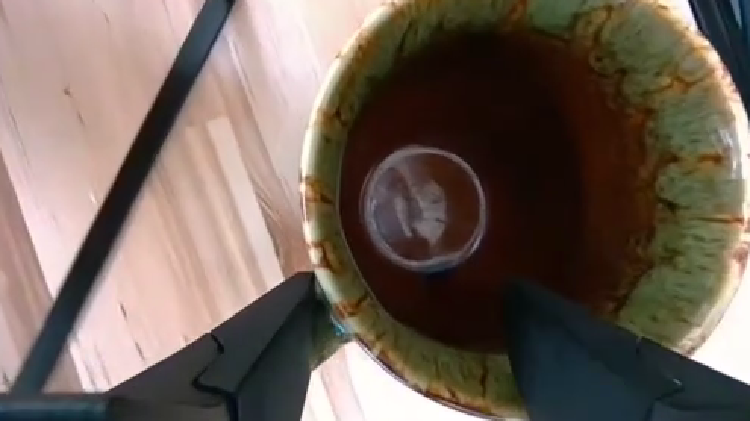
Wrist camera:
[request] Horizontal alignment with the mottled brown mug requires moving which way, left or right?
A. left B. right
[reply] B
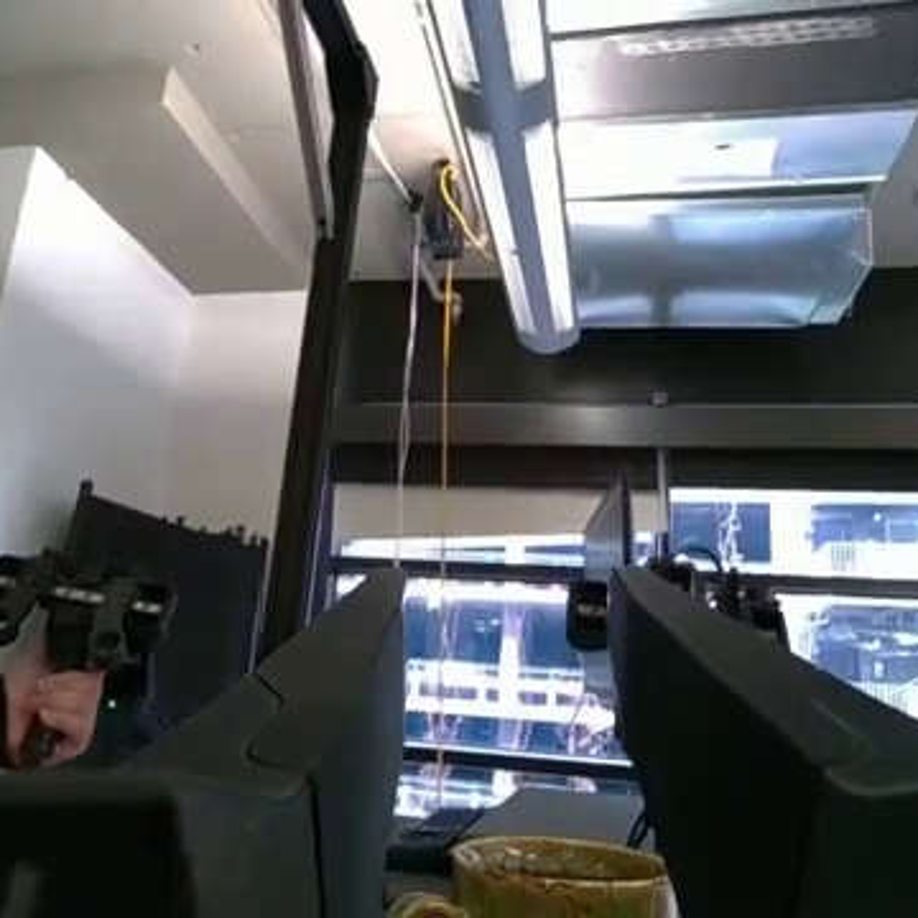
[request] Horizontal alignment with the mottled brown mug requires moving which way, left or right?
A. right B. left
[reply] A
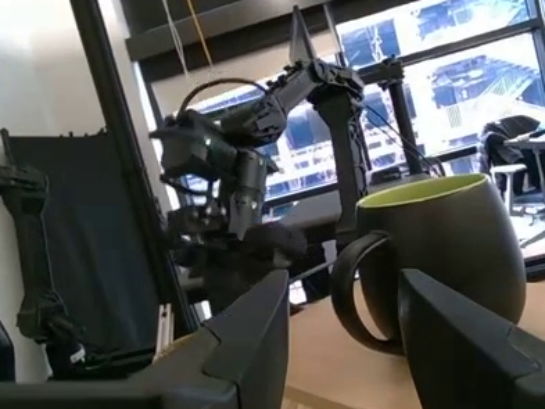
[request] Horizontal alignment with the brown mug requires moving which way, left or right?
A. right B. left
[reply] A
